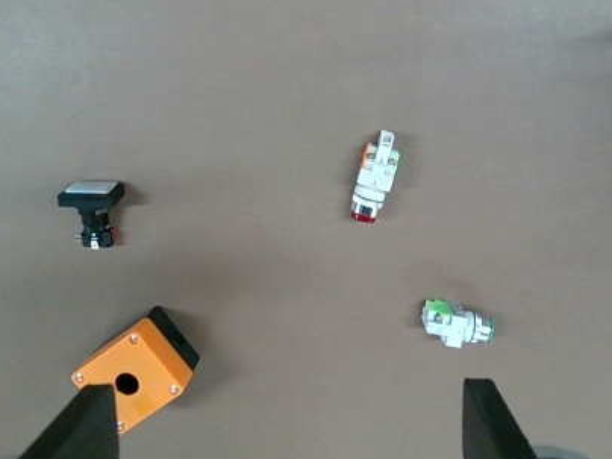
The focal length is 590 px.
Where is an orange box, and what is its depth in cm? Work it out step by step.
Pixel: (137, 367)
Opposite edges: (113, 338), (164, 407)
Size in pixels = √((164 - 113)² + (407 - 338)²) = 86 px
Actual size ≈ 7.8 cm
Depth = focal length · actual size / size in pixels = 590 · 7.8 / 86 = 53.5 cm
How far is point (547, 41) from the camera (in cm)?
52.2
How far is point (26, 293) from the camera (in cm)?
58.0
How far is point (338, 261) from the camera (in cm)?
56.4
